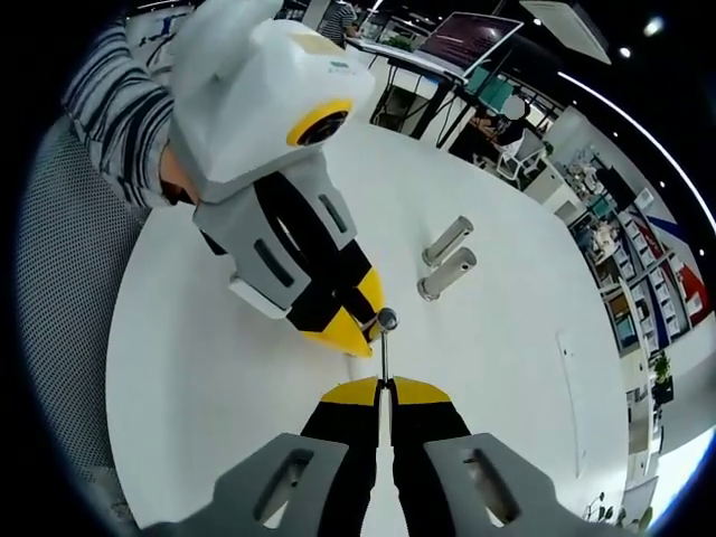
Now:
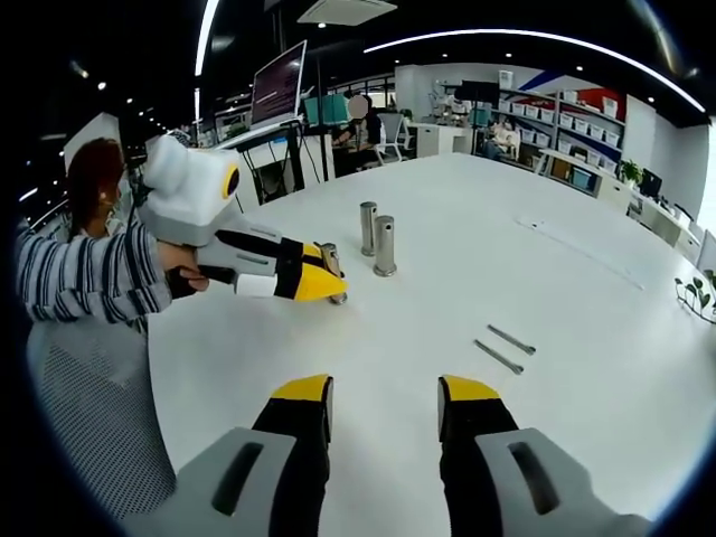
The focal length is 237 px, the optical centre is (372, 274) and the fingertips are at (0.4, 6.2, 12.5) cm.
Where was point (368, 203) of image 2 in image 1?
[466, 220]
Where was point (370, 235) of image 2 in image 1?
[443, 249]
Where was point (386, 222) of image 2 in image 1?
[468, 261]
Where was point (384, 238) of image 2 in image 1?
[453, 271]
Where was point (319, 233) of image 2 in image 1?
[402, 199]
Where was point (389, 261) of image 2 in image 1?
[439, 288]
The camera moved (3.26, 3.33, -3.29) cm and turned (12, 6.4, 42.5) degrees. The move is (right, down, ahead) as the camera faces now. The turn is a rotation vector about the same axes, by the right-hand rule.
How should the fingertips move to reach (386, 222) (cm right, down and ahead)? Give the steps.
Same point in image 1: (468, 261)
Lens distortion: too large to triangulate
Depth ≈ 22.7 cm
Right of the camera = (x - centre x) * depth / focal length = (386 - 372) * 22.7 / 237 = 1.3 cm
Down from the camera = (y - centre y) * depth / focal length = (222 - 274) * 22.7 / 237 = -5.0 cm
Offset = (right, down, depth) - fingertips = (1.3, -5.0, 22.7) - (0.4, 6.2, 12.5) = (0.9, -11.2, 10.2) cm
Between the fingers? no
